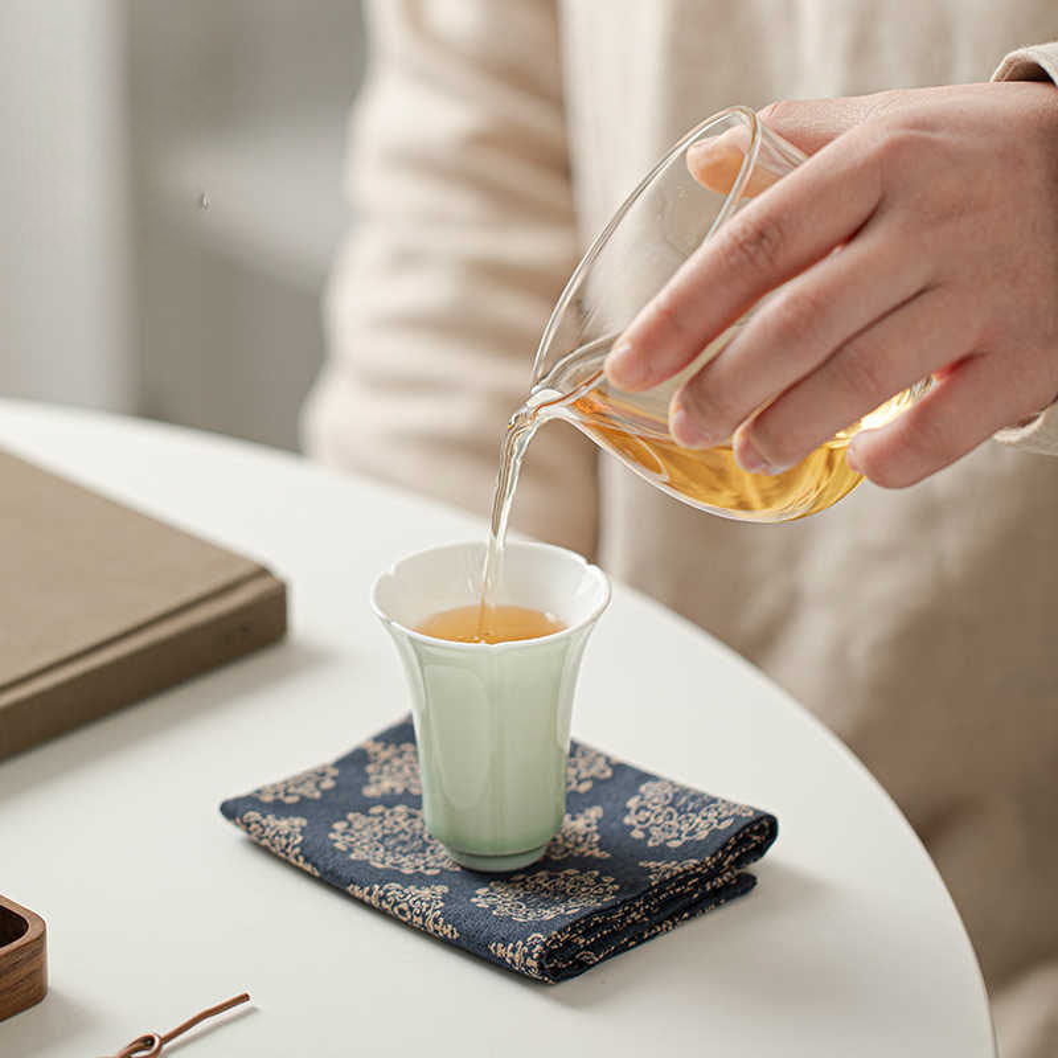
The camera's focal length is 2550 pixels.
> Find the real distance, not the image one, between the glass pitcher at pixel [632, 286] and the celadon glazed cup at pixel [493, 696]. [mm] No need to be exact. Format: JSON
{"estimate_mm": 114}
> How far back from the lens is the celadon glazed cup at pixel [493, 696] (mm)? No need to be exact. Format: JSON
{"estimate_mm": 670}
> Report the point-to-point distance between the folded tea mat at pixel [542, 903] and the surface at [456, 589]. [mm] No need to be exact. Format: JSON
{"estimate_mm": 95}
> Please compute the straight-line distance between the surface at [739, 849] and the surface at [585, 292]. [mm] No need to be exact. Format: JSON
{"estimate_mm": 155}
